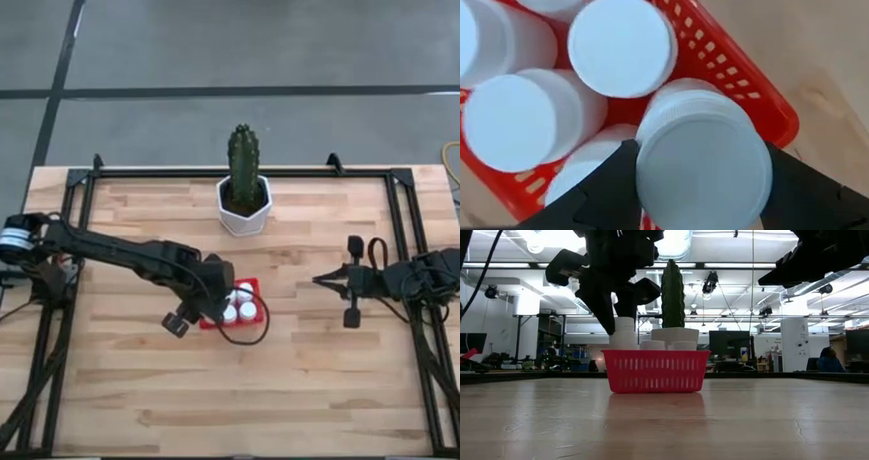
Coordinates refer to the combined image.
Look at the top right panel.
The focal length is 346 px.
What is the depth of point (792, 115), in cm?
13.3
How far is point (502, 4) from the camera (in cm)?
13.8
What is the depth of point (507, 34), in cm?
13.4
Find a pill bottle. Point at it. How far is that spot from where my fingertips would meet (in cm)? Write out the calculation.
Where the fingertips would meet: at (698, 157), depth: about 11.0 cm
Pill bottle: at (700, 163), depth: about 8.7 cm
Ahead = object depth - fingertip depth = 8.7 - 11.0 = -2.3 cm
Right of the fingertips: about -0.2 cm
Down from the fingertips: about -0.2 cm
Distance = sqrt(ahead^2 + right^2 + down^2) = sqrt((-2.3)^2 + (-0.2)^2 + (-0.2)^2) = 2.3 cm
